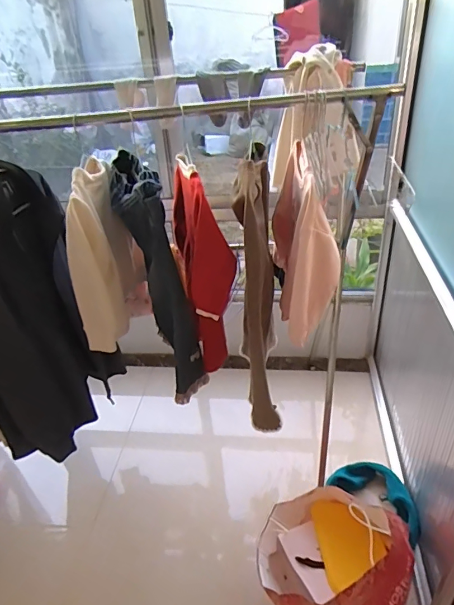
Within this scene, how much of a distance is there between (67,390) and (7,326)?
274 mm

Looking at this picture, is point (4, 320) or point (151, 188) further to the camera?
point (4, 320)

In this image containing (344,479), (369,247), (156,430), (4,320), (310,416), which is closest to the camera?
(4,320)

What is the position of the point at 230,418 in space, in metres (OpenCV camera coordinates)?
(0.021, 0.678, 2.569)

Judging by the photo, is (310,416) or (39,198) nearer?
(39,198)

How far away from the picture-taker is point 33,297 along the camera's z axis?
45.73 inches

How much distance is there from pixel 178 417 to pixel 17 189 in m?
1.417

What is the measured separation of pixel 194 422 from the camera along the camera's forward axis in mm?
2306

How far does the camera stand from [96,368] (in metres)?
1.445

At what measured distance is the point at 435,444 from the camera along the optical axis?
1.254 meters

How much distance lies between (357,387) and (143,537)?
143.0 cm

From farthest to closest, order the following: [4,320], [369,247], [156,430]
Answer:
[369,247], [156,430], [4,320]

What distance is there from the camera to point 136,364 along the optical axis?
7.423 feet

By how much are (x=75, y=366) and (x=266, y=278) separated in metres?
0.670

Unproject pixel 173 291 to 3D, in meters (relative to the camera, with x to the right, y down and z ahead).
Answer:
(-0.131, -0.028, 1.078)

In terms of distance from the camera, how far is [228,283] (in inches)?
40.67

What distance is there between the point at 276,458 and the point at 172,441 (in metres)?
0.679

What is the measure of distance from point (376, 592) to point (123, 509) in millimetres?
1343

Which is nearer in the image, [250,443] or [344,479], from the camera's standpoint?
[344,479]

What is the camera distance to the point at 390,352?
168.0cm

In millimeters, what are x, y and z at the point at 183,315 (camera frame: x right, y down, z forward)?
(-110, 32, 1119)

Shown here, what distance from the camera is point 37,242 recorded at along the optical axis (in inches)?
44.75

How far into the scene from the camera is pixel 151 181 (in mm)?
974
